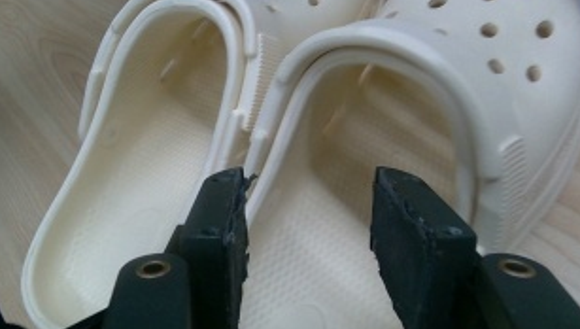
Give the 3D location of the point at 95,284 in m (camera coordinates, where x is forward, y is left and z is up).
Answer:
(0.212, 0.103, -0.064)

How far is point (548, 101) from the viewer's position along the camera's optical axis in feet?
0.49

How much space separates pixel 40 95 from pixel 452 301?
0.33m

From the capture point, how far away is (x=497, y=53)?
159 mm

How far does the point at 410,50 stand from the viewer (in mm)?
131

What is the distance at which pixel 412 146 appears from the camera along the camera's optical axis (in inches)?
8.59

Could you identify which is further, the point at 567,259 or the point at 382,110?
the point at 382,110

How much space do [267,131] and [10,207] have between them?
21.0 cm

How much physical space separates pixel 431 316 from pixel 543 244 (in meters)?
0.14

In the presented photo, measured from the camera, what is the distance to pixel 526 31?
0.541 ft

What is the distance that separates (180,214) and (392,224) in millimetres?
156

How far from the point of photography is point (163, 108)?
0.800 feet

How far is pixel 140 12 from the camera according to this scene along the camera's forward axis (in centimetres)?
19.6

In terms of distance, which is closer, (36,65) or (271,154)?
(271,154)

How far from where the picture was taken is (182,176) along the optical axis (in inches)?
9.36

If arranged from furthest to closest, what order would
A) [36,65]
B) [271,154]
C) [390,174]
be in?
1. [36,65]
2. [271,154]
3. [390,174]

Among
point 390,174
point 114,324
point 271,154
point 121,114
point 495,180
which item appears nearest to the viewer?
point 114,324

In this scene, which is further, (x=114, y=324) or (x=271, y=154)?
(x=271, y=154)

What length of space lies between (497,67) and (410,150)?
0.225 ft

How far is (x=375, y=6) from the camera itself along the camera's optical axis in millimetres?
229

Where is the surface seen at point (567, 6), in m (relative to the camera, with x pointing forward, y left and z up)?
(0.171, -0.112, 0.064)

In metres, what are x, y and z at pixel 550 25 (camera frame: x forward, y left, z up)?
(0.167, -0.103, 0.055)
